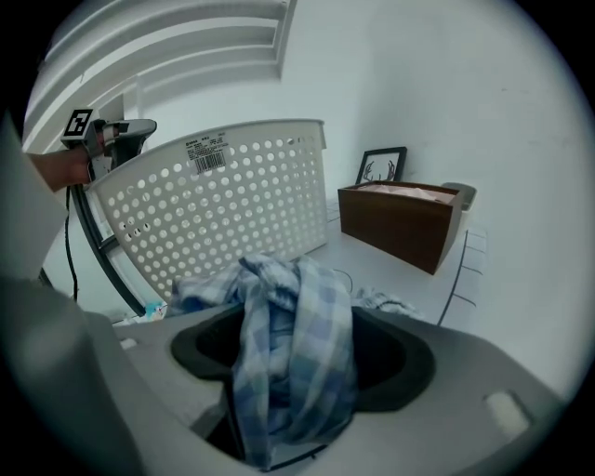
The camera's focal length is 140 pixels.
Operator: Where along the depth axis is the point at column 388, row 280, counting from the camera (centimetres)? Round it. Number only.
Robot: 16
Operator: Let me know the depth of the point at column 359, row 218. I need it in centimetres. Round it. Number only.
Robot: 25
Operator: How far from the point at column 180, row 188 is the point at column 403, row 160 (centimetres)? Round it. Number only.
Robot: 51
